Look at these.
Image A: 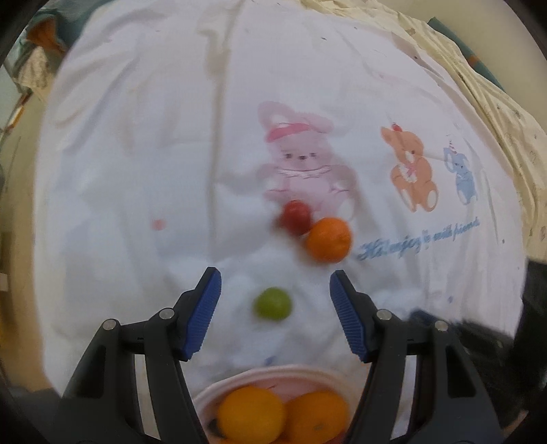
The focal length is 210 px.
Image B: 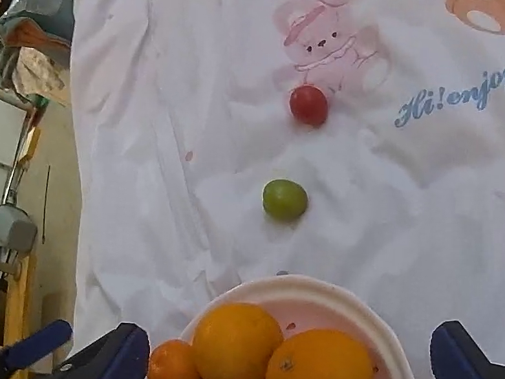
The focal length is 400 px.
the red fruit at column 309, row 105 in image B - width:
3.4 cm
